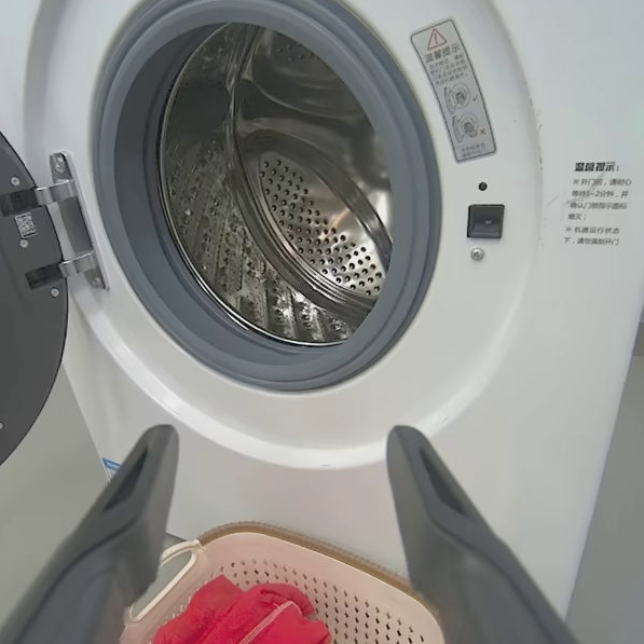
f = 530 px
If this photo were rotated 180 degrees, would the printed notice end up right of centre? No.
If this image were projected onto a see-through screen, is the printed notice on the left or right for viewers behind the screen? Left.
